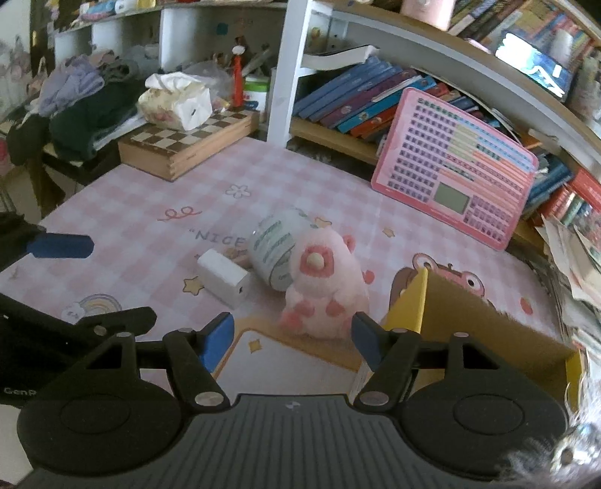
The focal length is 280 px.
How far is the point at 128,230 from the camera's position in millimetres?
333

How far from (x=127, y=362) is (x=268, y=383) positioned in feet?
0.643

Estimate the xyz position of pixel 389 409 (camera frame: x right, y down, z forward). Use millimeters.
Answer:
(21, 34, 50)

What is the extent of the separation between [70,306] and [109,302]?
54 mm

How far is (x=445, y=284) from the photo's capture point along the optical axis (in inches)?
8.01

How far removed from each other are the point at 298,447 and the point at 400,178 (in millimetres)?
508

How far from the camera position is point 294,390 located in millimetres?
235

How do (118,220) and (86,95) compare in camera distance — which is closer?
(118,220)

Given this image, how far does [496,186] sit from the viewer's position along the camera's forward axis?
419 mm

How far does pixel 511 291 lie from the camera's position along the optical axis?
38.0cm

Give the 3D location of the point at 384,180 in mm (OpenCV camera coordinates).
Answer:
(174, -129, 485)

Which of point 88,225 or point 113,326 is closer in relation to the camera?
point 113,326

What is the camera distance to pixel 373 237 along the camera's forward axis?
405 mm

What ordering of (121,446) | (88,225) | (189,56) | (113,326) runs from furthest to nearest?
(189,56)
(88,225)
(113,326)
(121,446)

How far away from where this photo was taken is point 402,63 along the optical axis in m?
0.535

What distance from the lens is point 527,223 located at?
19.03 inches

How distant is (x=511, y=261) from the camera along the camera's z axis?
0.439m

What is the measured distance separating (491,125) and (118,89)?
768 mm

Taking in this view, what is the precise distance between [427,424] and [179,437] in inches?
1.88

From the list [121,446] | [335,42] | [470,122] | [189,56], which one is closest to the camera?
[121,446]

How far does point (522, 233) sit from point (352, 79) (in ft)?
1.604

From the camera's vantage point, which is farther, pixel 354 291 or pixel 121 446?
pixel 354 291

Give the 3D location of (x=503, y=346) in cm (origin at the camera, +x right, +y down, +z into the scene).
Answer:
(21.1, 9.5, 20.6)
